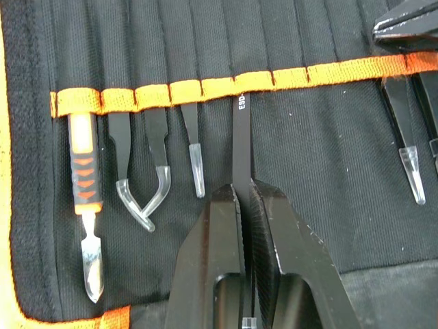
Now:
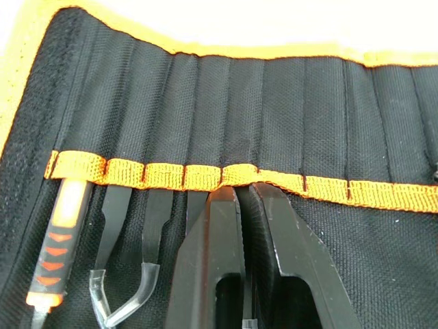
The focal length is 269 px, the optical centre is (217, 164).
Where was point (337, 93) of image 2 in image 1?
out of view
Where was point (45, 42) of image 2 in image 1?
out of view
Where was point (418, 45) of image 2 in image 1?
out of view
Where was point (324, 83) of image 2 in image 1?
out of view
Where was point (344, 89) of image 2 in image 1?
out of view
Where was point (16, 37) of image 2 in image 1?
out of view
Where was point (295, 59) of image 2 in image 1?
out of view
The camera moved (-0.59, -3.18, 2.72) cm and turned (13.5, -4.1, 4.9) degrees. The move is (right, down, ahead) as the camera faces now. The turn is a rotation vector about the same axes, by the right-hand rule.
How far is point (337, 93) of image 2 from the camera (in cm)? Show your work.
In image 1: out of view, so can't triangulate
Depth ~ 11.0 cm
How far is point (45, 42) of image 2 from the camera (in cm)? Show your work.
In image 1: out of view, so can't triangulate
Depth ~ 10.1 cm
